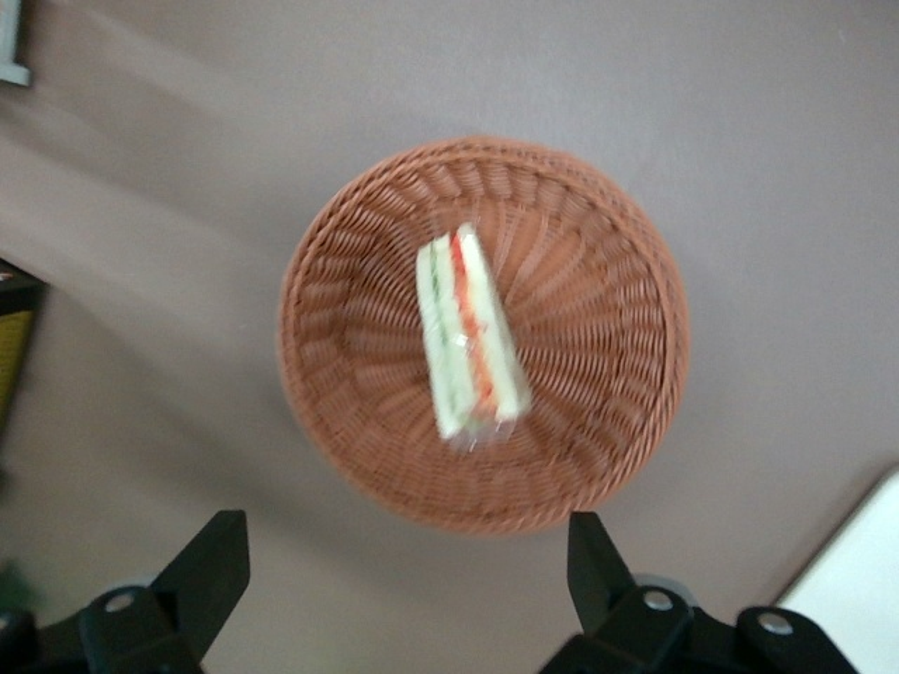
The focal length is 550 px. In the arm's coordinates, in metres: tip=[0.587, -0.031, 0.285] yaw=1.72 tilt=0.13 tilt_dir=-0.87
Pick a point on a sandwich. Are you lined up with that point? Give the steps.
Sandwich: at (467, 339)
Going straight down, the gripper lands at: (465, 360)
Gap right in the image: about 0.001 m
Gap up in the image: about 0.011 m
Image right, in the arm's axes = (cos(yaw), sin(yaw)) = (cos(1.72), sin(1.72)) = (-0.149, 0.989)
Image up, in the arm's axes = (-sin(yaw), cos(yaw)) = (-0.989, -0.149)
Move = gap right * image right + gap up * image up = 0.001 * (-0.149, 0.989) + 0.011 * (-0.989, -0.149) = (-0.011, -0.001) m
Target = tip + move = (0.587, -0.031) + (-0.011, -0.001) = (0.576, -0.032) m
Distance to move = sqrt((-0.011)^2 + (-0.001)^2) = 0.011 m
Lined up (within 0.02 m)? 0.011 < 0.02, so yes
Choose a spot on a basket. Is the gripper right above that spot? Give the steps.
Basket: at (618, 423)
Going straight down, the gripper lands at: (465, 360)
Gap right in the image: about 0.111 m
Gap up in the image: about -0.068 m
Image right, in the arm's axes = (cos(yaw), sin(yaw)) = (cos(1.72), sin(1.72)) = (-0.149, 0.989)
Image up, in the arm's axes = (-sin(yaw), cos(yaw)) = (-0.989, -0.149)
Move = gap right * image right + gap up * image up = 0.111 * (-0.149, 0.989) + (-0.068) * (-0.989, -0.149) = (0.051, 0.120) m
Target = tip + move = (0.587, -0.031) + (0.051, 0.120) = (0.638, 0.089) m
Distance to move = sqrt(0.051^2 + 0.120^2) = 0.130 m
Lined up (within 0.02 m)? 0.130 >= 0.02, so no
